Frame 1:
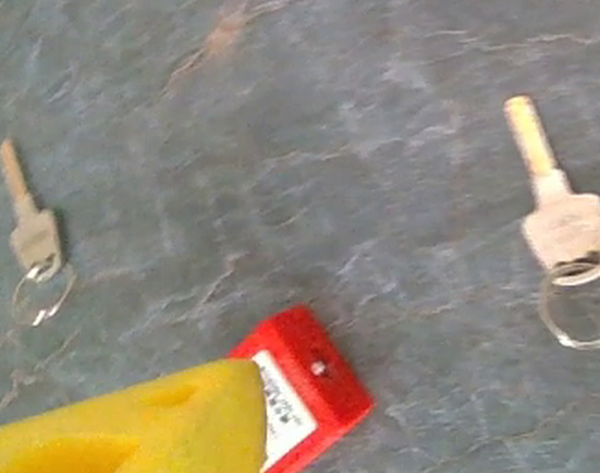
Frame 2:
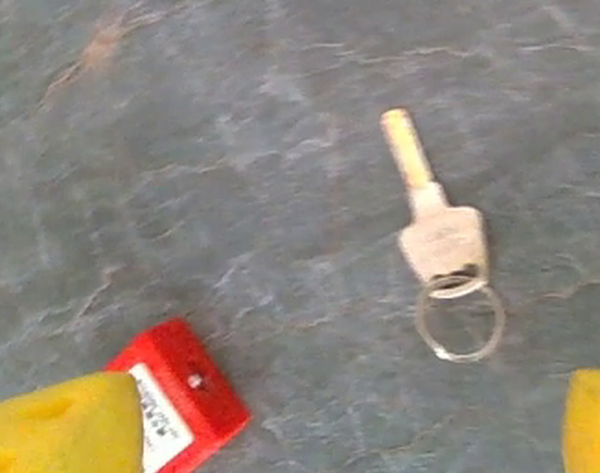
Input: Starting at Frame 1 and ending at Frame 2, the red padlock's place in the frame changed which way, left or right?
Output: left
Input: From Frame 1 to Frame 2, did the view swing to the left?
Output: no
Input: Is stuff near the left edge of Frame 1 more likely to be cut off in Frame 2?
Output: yes
